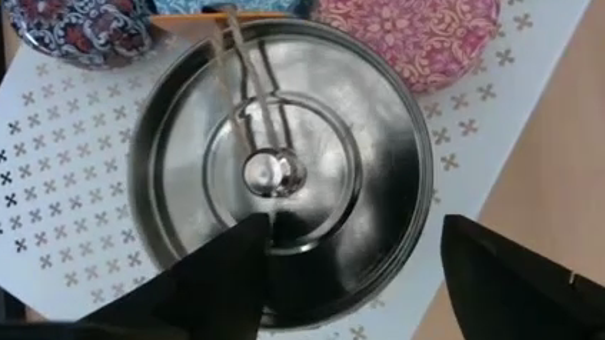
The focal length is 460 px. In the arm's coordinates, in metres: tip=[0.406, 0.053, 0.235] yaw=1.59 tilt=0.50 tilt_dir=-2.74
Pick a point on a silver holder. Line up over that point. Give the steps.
Silver holder: at (278, 163)
Going straight down, the gripper lands at: (355, 233)
Error right in the image ≈ -0.017 m
Error up in the image ≈ 0.017 m
Image right, in the arm's axes = (cos(yaw), sin(yaw)) = (cos(1.59), sin(1.59)) = (-0.019, 1.000)
Image up, in the arm's axes = (-sin(yaw), cos(yaw)) = (-1.000, -0.019)
Move = error right * image right + error up * image up = -0.017 * (-0.019, 1.000) + 0.017 * (-1.000, -0.019) = (-0.017, -0.017) m
New position = tip + move = (0.406, 0.053) + (-0.017, -0.017) = (0.389, 0.036) m
Length of the move = sqrt((-0.017)^2 + (-0.017)^2) = 0.024 m
Lined up to begin with (within 0.02 m)? 0.024 >= 0.02, so no
